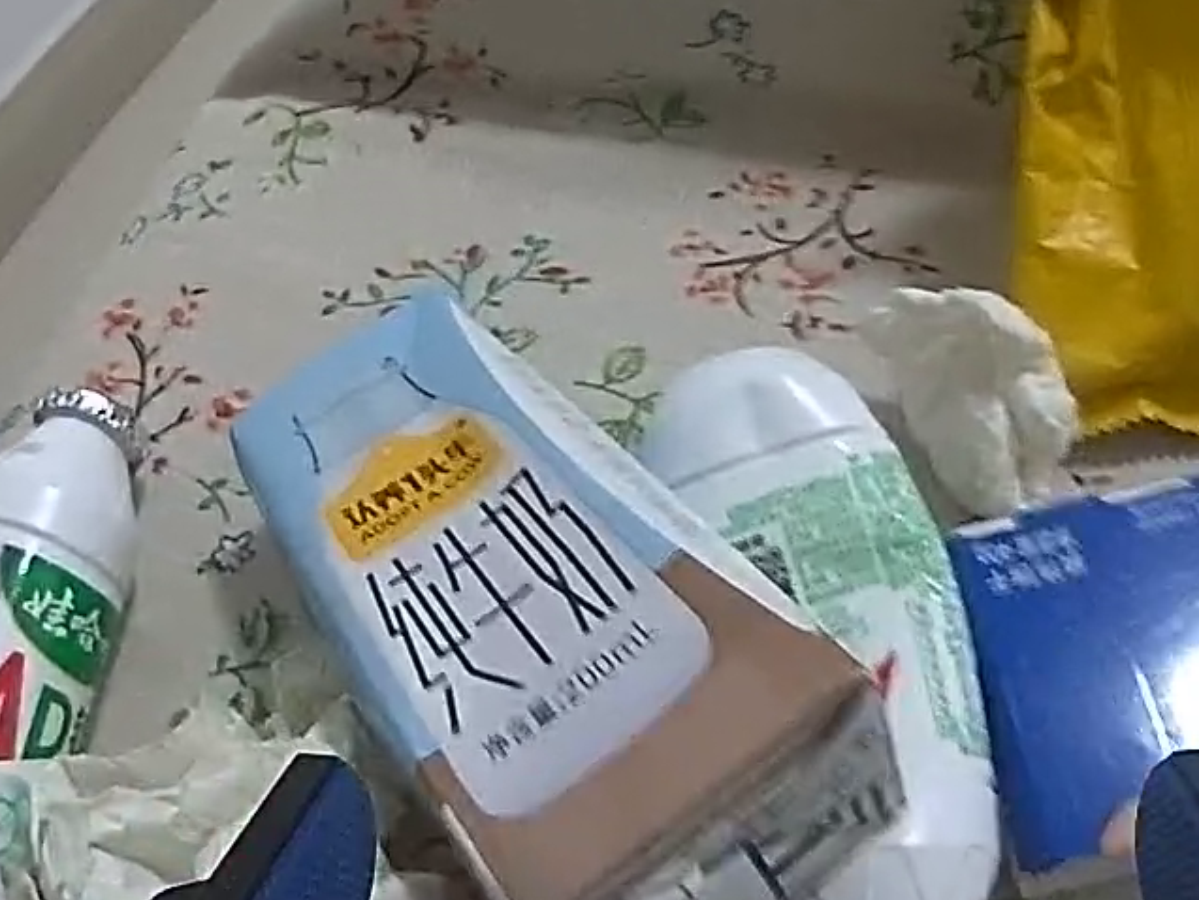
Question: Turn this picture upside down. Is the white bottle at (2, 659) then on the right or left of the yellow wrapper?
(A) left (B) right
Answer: B

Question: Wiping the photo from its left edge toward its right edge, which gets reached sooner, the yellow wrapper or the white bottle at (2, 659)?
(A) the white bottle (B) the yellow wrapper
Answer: A

